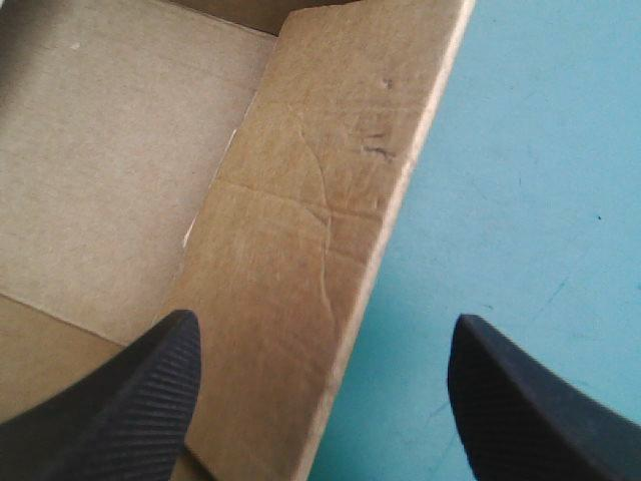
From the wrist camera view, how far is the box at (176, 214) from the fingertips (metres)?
around 0.151 m
